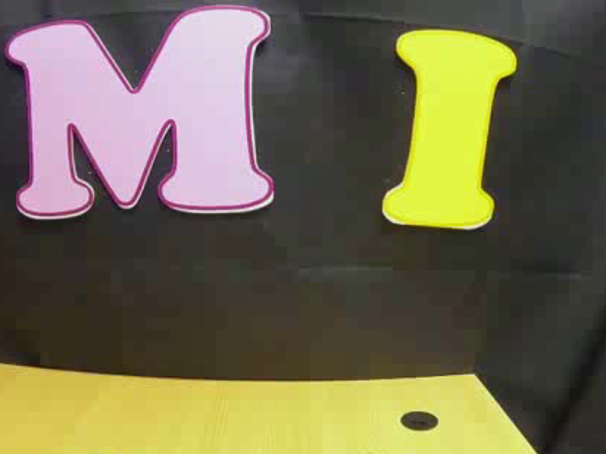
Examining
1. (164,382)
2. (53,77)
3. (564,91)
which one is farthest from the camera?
(164,382)

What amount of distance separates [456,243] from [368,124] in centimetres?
23.7

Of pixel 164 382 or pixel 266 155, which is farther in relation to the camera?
pixel 164 382

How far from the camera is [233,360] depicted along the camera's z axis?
72.0 centimetres

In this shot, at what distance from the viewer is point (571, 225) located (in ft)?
2.237

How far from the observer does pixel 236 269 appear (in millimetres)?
672

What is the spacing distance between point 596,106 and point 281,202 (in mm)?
537

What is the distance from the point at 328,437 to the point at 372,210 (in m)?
0.355

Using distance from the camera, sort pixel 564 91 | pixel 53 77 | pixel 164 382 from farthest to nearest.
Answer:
pixel 164 382, pixel 564 91, pixel 53 77

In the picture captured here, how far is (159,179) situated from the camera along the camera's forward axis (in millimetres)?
622

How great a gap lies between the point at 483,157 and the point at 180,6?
0.477m

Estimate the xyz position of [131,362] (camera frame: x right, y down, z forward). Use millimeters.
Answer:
(-274, 249, 703)

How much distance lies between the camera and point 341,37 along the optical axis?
23.20 inches

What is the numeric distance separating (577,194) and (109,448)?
793 millimetres

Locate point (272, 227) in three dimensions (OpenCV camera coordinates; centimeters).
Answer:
(-4.1, 0.0, 66.0)

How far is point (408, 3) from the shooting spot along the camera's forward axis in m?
0.580

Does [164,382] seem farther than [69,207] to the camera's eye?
Yes

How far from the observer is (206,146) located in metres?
0.617

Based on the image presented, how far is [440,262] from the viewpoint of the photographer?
695 mm

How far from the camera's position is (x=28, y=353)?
2.235 feet

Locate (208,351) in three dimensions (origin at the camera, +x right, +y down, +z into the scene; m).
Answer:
(-0.146, 0.223, 0.709)

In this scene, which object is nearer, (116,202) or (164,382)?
(116,202)

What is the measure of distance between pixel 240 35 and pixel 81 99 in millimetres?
233
